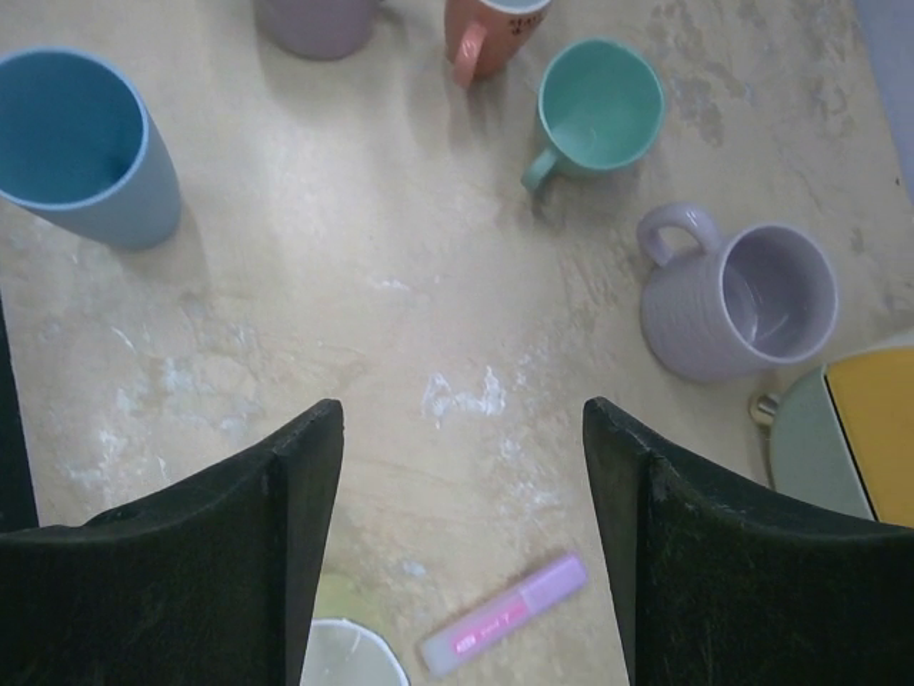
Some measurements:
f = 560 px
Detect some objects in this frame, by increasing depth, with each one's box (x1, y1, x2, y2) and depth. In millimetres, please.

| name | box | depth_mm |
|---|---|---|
| blue cup | [0, 49, 181, 249] | 312 |
| orange mug | [444, 0, 551, 87] | 342 |
| pink marker | [421, 553, 587, 677] | 354 |
| lavender mug | [637, 203, 838, 382] | 398 |
| green mug | [521, 39, 666, 192] | 405 |

